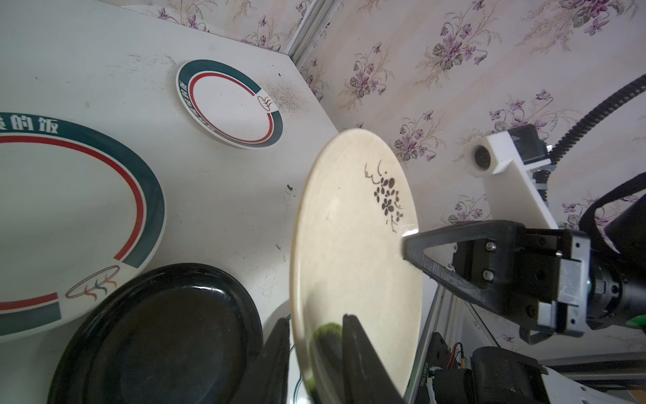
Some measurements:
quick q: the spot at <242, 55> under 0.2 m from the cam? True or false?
False

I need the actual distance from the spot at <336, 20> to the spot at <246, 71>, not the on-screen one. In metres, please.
Roughly 0.32 m

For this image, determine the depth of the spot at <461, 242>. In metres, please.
Roughly 0.20 m

